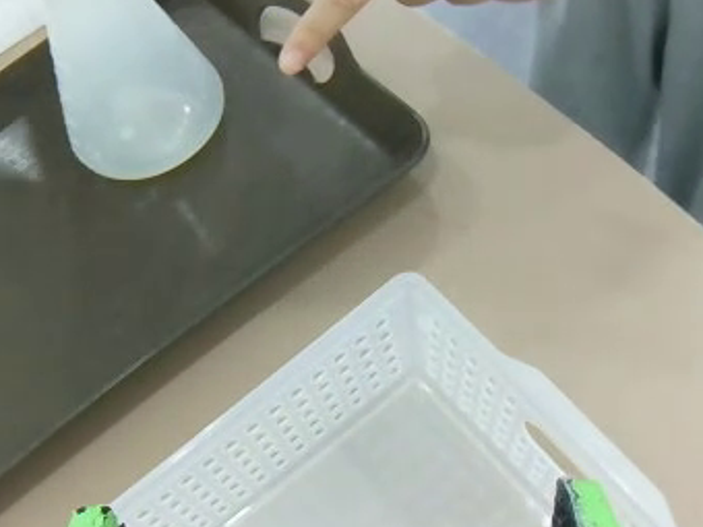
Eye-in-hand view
Pixel (178, 327) lies at roughly 15.1 inches from the camera.
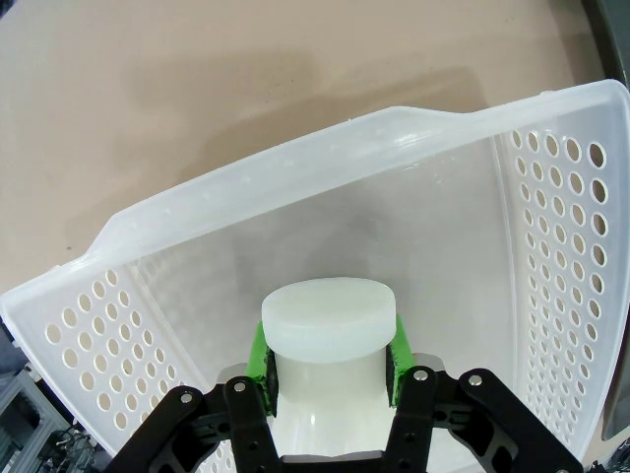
Pixel (192, 400) lies at roughly 3.9 inches from the camera.
